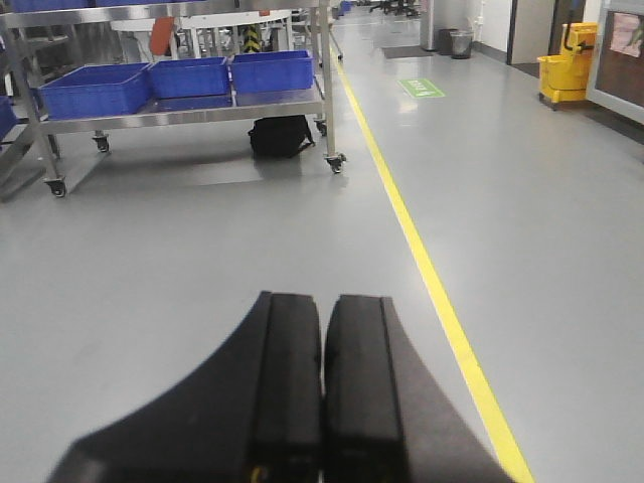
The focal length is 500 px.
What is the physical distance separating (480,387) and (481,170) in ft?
4.805

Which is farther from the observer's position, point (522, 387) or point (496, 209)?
point (496, 209)

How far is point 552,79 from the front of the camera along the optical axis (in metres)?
3.401

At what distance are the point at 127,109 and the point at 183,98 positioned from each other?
369mm

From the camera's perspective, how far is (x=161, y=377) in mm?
1333

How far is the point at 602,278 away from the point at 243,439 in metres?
1.818

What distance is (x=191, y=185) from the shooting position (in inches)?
99.18

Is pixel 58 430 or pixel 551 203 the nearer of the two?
pixel 58 430

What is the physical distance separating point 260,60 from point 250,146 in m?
0.499

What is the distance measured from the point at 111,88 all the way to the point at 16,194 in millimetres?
764

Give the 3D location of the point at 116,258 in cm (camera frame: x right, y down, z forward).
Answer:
(-76.0, 15.7, 192.3)

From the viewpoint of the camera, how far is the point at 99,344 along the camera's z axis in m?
1.483

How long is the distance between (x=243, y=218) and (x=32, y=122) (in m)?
1.082

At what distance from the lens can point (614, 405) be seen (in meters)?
1.167

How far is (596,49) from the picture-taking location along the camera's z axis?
3143mm

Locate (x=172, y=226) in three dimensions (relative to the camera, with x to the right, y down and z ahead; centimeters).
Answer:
(-60.6, 4.0, 214.0)

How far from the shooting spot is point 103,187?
255.5 centimetres

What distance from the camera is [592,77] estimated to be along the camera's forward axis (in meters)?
3.208

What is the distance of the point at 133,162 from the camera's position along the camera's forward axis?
9.396 feet

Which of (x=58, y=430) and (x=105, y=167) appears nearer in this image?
(x=58, y=430)

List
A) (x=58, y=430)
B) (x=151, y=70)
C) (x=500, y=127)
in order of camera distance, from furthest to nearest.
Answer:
(x=500, y=127) > (x=151, y=70) > (x=58, y=430)

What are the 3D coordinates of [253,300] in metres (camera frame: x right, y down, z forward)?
(-0.199, 0.273, 1.635)

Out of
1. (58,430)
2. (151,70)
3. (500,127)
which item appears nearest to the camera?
(58,430)
